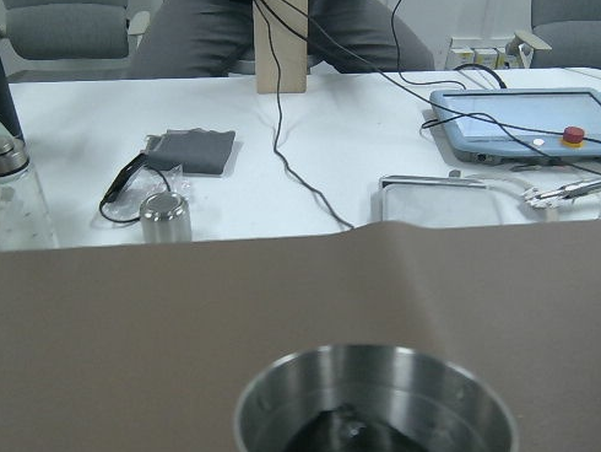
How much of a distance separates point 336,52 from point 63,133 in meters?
0.641

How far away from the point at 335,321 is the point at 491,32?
223.7 centimetres

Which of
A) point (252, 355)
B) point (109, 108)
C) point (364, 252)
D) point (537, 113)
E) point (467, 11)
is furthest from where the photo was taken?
point (467, 11)

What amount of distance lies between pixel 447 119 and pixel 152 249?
604mm

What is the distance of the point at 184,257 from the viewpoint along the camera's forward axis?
53.3cm

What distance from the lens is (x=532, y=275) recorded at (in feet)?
1.700

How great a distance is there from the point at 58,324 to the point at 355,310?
0.242 m

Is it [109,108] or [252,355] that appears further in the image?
[109,108]

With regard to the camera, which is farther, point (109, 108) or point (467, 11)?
point (467, 11)

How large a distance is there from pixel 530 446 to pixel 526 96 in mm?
807

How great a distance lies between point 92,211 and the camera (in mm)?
774

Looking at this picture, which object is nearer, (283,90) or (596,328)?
(596,328)

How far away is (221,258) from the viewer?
0.533 metres

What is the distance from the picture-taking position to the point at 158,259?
529 millimetres

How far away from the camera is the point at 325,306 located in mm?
482

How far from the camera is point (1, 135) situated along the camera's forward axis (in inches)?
23.31

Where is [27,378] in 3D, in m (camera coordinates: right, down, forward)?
(-0.200, 0.112, 0.417)

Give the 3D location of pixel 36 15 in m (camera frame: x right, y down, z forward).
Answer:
(-0.881, -0.702, 1.935)

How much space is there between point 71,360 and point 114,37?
1.794 m

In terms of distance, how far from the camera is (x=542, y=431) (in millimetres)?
385

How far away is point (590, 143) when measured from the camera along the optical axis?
89.4 cm

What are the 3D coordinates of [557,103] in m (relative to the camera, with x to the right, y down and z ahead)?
(0.456, -0.217, 1.014)

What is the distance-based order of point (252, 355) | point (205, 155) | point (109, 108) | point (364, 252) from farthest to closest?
point (109, 108) → point (205, 155) → point (364, 252) → point (252, 355)
